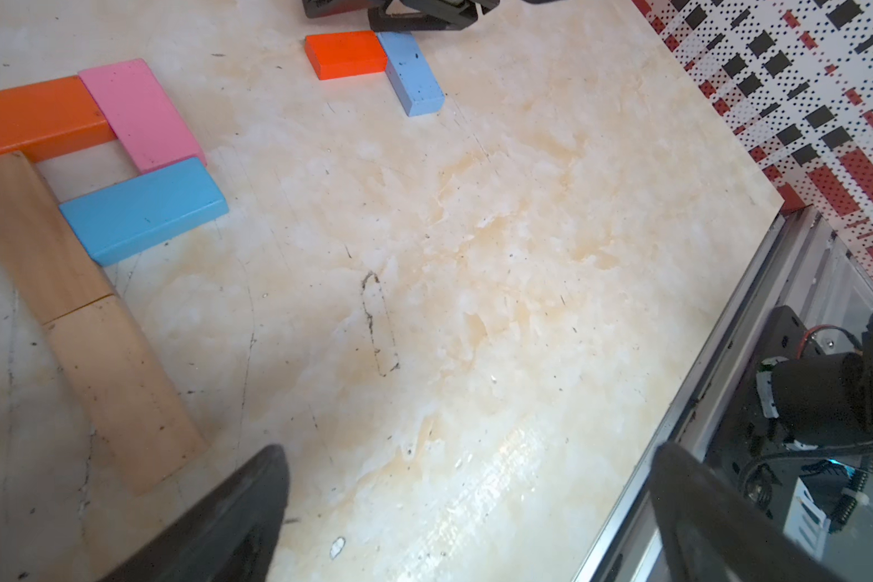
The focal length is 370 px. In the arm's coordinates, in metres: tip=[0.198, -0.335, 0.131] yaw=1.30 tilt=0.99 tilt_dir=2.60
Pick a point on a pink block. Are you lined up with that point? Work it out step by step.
Pink block: pixel (139, 110)
Going straight down, the gripper lands at: (381, 459)
Offset right in the image ~ -0.144 m
Offset up in the image ~ 0.150 m
Image right, in the arm's axes = (cos(yaw), sin(yaw)) = (cos(1.30), sin(1.30)) = (0.267, 0.964)
Image up, in the arm's axes = (-sin(yaw), cos(yaw)) = (-0.964, 0.267)
Move = offset right * image right + offset up * image up = -0.144 * (0.267, 0.964) + 0.150 * (-0.964, 0.267) = (-0.183, -0.099) m
Goal = tip + move = (0.198, -0.335) + (-0.183, -0.099) = (0.015, -0.434) m
Distance to move = sqrt((-0.183)**2 + (-0.099)**2) = 0.208 m
Lined up (within 0.02 m)? 0.208 >= 0.02, so no
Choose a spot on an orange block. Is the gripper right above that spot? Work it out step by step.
Orange block: pixel (343, 55)
Going straight down, the gripper lands at: (381, 459)
Offset right in the image ~ -0.055 m
Offset up in the image ~ 0.233 m
Image right, in the arm's axes = (cos(yaw), sin(yaw)) = (cos(1.30), sin(1.30)) = (0.267, 0.964)
Image up, in the arm's axes = (-sin(yaw), cos(yaw)) = (-0.964, 0.267)
Move = offset right * image right + offset up * image up = -0.055 * (0.267, 0.964) + 0.233 * (-0.964, 0.267) = (-0.239, 0.009) m
Goal = tip + move = (0.198, -0.335) + (-0.239, 0.009) = (-0.041, -0.326) m
Distance to move = sqrt((-0.239)**2 + 0.009**2) = 0.239 m
Lined up (within 0.02 m)? 0.239 >= 0.02, so no
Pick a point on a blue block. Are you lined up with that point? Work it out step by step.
Blue block: pixel (139, 212)
Going straight down, the gripper lands at: (381, 459)
Offset right in the image ~ -0.128 m
Offset up in the image ~ 0.098 m
Image right, in the arm's axes = (cos(yaw), sin(yaw)) = (cos(1.30), sin(1.30)) = (0.267, 0.964)
Image up, in the arm's axes = (-sin(yaw), cos(yaw)) = (-0.964, 0.267)
Move = offset right * image right + offset up * image up = -0.128 * (0.267, 0.964) + 0.098 * (-0.964, 0.267) = (-0.129, -0.097) m
Goal = tip + move = (0.198, -0.335) + (-0.129, -0.097) = (0.069, -0.432) m
Distance to move = sqrt((-0.129)**2 + (-0.097)**2) = 0.161 m
Lined up (within 0.02 m)? 0.161 >= 0.02, so no
